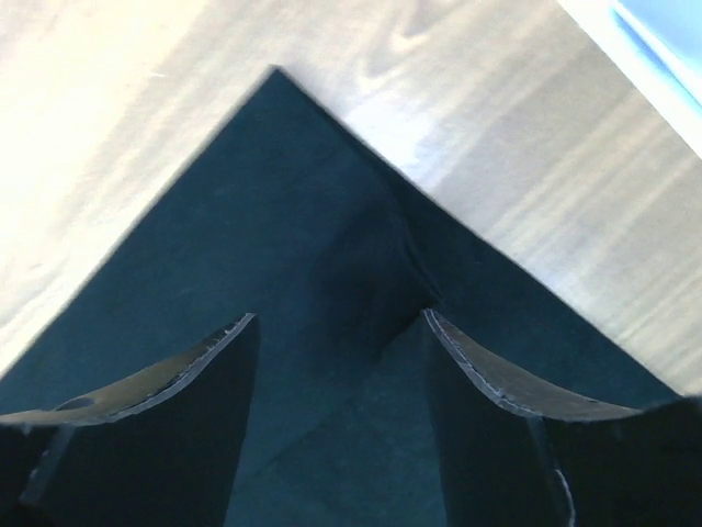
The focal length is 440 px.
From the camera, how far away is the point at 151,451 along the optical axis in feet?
0.236

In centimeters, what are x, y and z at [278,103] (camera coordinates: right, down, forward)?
(-3.5, -7.5, 20.0)

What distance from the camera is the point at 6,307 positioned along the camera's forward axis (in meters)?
0.225

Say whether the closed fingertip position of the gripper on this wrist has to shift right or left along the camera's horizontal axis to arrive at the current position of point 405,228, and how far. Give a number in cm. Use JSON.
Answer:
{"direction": "right", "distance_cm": 2.9}

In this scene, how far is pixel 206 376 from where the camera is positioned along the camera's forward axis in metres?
0.097

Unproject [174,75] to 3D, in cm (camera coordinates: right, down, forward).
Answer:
(-8.5, -9.1, 20.4)

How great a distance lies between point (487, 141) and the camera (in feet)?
0.643

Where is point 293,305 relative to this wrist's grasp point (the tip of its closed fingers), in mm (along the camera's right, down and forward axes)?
(-24, 0, 62)

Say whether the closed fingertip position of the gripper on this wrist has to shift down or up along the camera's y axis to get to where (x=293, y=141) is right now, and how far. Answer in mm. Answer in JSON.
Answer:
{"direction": "up", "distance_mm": 77}

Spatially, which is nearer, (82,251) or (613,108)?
(613,108)

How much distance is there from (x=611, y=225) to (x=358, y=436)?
158mm

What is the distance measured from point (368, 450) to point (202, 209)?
14.6cm

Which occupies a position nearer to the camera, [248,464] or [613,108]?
[613,108]

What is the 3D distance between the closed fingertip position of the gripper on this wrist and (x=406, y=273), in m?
0.065

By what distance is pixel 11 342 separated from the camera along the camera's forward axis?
227mm

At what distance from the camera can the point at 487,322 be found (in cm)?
20.6

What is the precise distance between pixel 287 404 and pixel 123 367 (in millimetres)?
88

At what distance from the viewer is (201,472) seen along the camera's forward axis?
9.4 centimetres

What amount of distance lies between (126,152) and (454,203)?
0.160 metres

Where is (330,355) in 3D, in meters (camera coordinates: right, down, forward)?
(-0.011, 0.043, 0.213)

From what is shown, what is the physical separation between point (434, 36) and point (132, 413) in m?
0.191

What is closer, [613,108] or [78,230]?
[613,108]

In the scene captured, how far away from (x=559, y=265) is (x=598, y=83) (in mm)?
82

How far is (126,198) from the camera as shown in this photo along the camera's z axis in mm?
213

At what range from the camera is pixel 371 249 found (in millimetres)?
204
